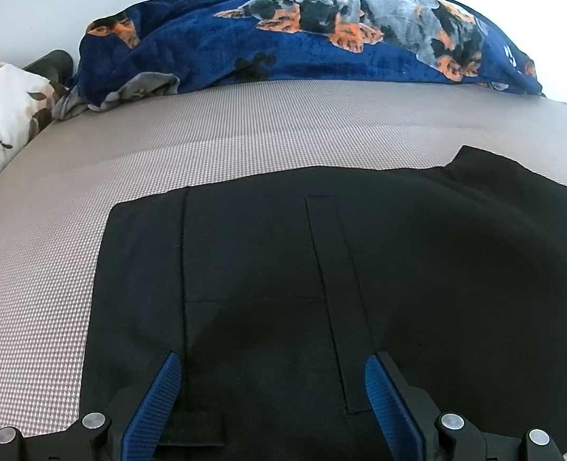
<question>Need depth of the surface at (402,226) from the camera. Use cm.</question>
<answer>Roughly 17.6 cm</answer>
<question>Need depth of the surface at (11,325) from the camera. Use cm.</question>
<answer>Roughly 16.3 cm</answer>
<question>Need depth of the surface at (193,132) from the camera. Use cm.</question>
<answer>Roughly 33.5 cm</answer>
<question>Need depth of the surface at (281,131) from the camera. Use cm.</question>
<answer>Roughly 32.4 cm</answer>
<question>Need depth of the surface at (453,435) from the camera. Use cm.</question>
<answer>Roughly 6.0 cm</answer>
<question>Need depth of the surface at (461,264) from the camera. Use cm.</question>
<answer>Roughly 16.2 cm</answer>
